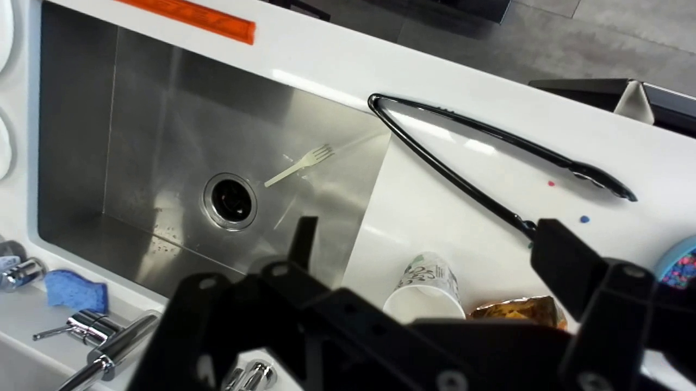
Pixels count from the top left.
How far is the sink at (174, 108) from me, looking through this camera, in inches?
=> It's 30.3 inches away.
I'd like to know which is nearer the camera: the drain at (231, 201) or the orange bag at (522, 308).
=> Pretty sure it's the orange bag.
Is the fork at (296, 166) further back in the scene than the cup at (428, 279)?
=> yep
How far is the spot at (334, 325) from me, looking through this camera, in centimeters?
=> It's roughly 8.6 centimeters from the lens.
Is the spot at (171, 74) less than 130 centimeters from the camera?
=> yep
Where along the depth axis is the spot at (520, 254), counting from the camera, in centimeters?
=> Roughly 48.8 centimeters from the viewpoint.
